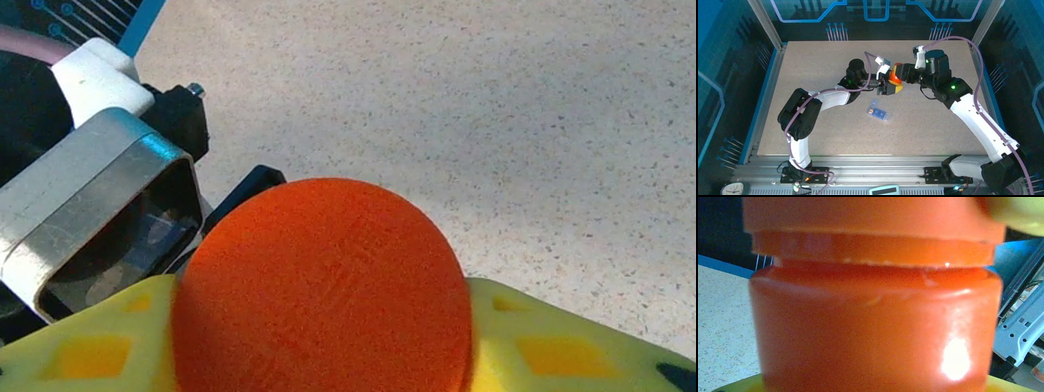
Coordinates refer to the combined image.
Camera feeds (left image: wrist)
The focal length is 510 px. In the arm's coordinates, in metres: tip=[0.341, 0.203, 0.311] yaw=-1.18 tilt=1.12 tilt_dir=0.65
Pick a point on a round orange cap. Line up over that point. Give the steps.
Round orange cap: at (322, 306)
Where the gripper would land: (324, 312)
Error right in the image ~ 0.008 m
Error up in the image ~ -0.003 m
Image right, in the arm's axes = (cos(yaw), sin(yaw)) = (cos(-1.18), sin(-1.18)) = (0.381, -0.925)
Image up, in the arm's axes = (-sin(yaw), cos(yaw)) = (0.925, 0.381)
Move = error right * image right + error up * image up = 0.008 * (0.381, -0.925) + (-0.003) * (0.925, 0.381) = (0.000, -0.009) m
Goal = tip + move = (0.341, 0.203) + (0.000, -0.009) = (0.341, 0.194) m
Length of the move = sqrt(0.000**2 + (-0.009)**2) = 0.009 m
Lined up already (within 0.02 m)? 0.009 < 0.02, so yes
